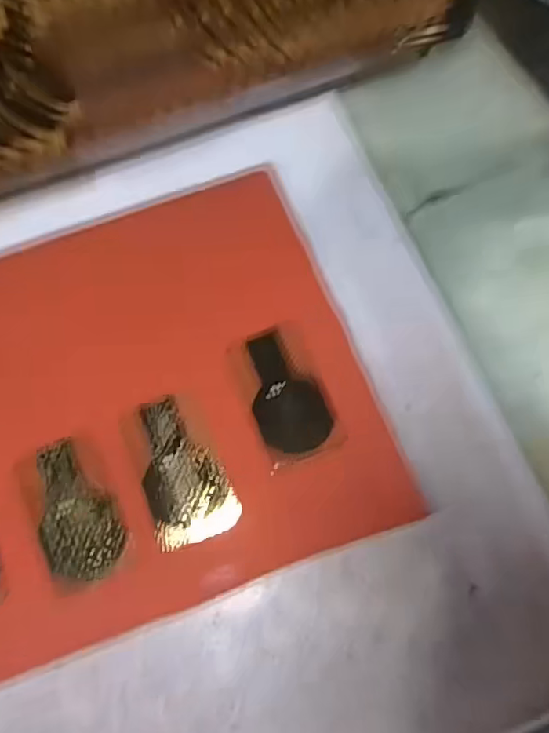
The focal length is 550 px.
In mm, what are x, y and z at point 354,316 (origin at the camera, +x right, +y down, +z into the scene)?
(54, -34, 376)

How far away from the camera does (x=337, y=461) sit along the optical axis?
34.2 centimetres

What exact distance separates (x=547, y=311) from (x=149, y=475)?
28.9 cm

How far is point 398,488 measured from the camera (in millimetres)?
340

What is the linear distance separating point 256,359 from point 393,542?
140 mm

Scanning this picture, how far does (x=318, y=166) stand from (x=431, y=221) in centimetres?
9.4

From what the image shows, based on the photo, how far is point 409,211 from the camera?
1.331 feet

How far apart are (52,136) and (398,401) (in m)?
0.271

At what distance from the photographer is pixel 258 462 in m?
0.340

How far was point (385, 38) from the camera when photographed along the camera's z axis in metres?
0.401

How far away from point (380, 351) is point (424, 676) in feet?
0.633

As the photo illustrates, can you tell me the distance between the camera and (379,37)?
39.8 centimetres

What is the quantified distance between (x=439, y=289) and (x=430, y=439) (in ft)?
0.343

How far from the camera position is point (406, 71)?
1.461ft

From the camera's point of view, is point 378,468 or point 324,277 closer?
point 378,468

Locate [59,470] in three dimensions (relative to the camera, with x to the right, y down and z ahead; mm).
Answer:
(-133, 64, 343)

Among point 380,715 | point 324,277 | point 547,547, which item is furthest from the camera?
point 324,277

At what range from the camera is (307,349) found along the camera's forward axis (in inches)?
14.27

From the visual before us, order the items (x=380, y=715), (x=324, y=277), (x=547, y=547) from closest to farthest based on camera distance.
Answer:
(x=380, y=715) → (x=547, y=547) → (x=324, y=277)

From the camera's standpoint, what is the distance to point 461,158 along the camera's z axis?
0.424 m

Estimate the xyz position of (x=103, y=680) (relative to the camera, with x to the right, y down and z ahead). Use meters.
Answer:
(-0.097, 0.178, 0.316)

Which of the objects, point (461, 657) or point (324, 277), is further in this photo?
point (324, 277)

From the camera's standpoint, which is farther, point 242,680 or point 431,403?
point 431,403
